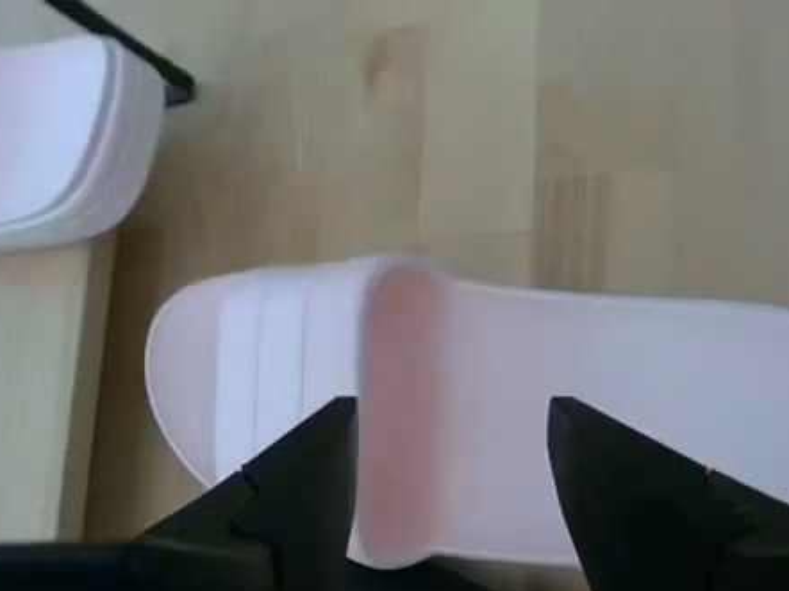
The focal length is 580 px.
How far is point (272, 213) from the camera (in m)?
0.261
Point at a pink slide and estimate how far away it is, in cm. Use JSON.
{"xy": [741, 381], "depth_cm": 14.9}
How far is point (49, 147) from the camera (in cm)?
21.7
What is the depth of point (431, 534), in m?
0.172
